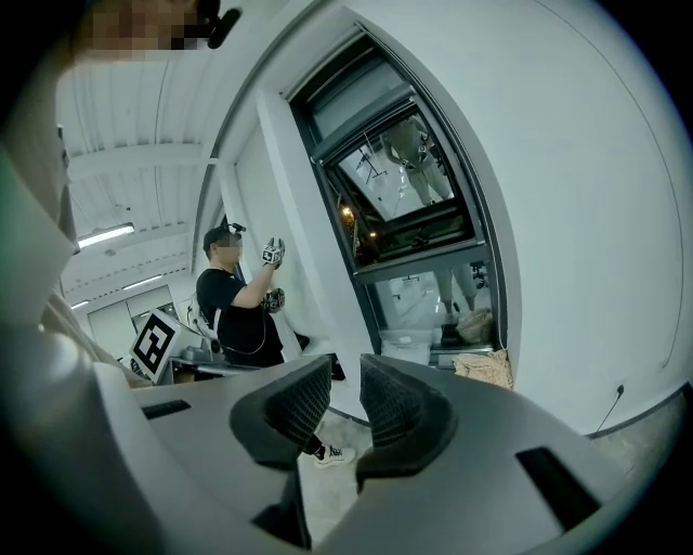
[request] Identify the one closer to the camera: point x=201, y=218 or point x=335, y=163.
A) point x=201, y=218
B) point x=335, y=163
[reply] B
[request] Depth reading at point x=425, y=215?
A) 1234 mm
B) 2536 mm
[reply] A
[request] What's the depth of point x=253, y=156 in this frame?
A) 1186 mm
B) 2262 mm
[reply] A
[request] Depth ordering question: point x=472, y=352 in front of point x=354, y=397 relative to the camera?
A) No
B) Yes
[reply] B
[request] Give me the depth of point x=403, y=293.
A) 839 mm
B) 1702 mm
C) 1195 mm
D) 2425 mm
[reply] C
